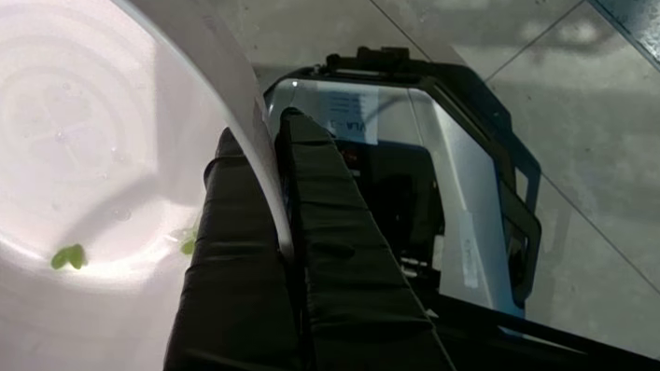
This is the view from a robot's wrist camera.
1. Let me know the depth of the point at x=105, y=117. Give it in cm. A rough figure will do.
14 centimetres
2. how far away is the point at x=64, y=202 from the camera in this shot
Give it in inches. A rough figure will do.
6 inches
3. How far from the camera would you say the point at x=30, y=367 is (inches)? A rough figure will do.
6 inches
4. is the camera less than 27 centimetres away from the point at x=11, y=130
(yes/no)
yes
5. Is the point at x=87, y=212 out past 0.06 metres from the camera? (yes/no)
yes
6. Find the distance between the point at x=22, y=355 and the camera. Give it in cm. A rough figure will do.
16 centimetres
